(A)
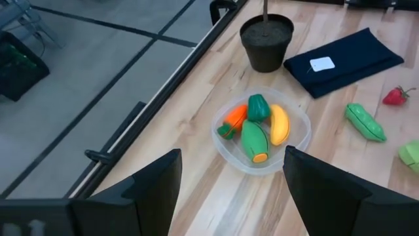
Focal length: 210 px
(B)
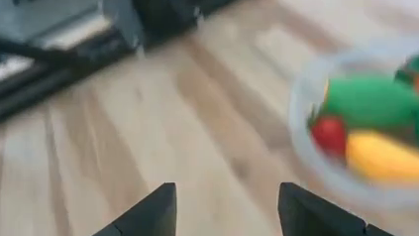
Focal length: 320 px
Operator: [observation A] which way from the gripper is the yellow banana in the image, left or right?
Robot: right
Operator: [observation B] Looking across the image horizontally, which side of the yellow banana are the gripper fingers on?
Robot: left
